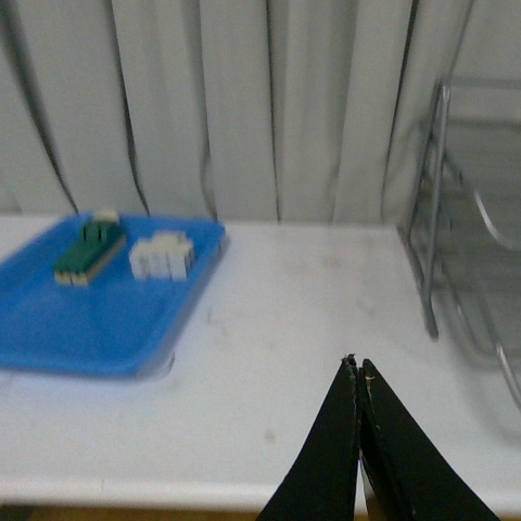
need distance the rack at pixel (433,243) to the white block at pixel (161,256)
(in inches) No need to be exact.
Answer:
Roughly 13 inches.
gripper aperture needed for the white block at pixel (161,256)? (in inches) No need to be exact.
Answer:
Close to 3 inches.
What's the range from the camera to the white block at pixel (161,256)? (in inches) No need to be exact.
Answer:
Close to 22 inches.
